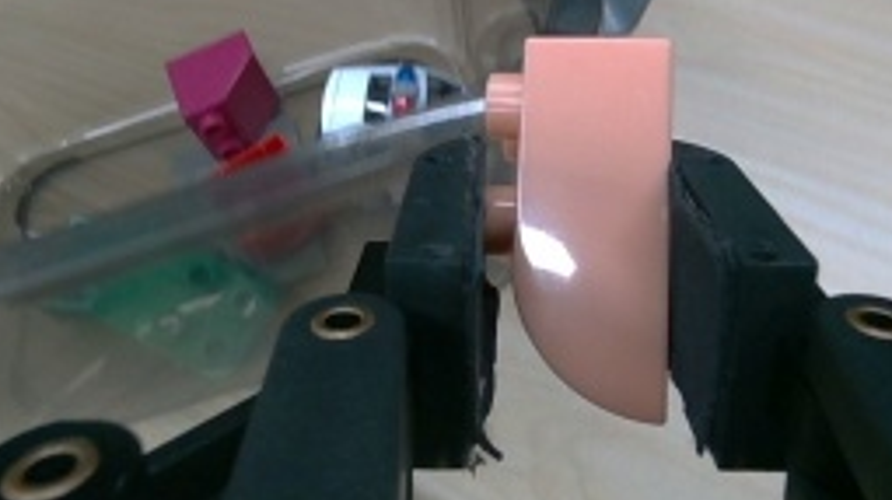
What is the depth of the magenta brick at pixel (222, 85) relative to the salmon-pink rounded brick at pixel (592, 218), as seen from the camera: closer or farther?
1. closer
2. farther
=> 2. farther
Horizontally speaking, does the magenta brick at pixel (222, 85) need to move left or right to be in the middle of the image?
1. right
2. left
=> 1. right
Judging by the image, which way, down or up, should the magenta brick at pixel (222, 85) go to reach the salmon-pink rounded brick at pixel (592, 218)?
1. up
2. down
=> 2. down
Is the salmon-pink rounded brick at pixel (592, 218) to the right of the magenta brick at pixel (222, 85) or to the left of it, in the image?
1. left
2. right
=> 2. right
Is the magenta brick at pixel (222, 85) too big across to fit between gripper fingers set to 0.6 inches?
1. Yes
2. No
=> 1. Yes
